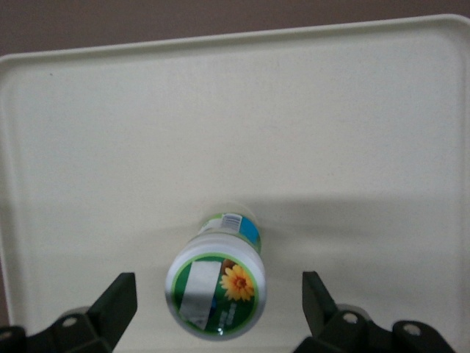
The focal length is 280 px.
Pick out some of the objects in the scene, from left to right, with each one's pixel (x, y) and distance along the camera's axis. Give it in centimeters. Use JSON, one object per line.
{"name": "white plastic bottle", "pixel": [215, 288], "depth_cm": 15.4}
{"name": "white tray", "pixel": [349, 146], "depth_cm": 22.1}

